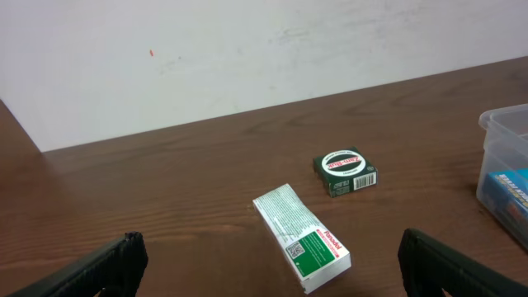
- Seen through the front of a slide of this image, which side holds the green Zam-Buk box seen at x=347, y=172, right or left?
(a) right (b) left
- a
- Does moving the container seen at x=503, y=180 to the image centre require decreasing its x-coordinate?
(a) no (b) yes
- b
- Which direction, right or left, would a camera pan that heads toward the container seen at x=503, y=180?
(a) left (b) right
- b
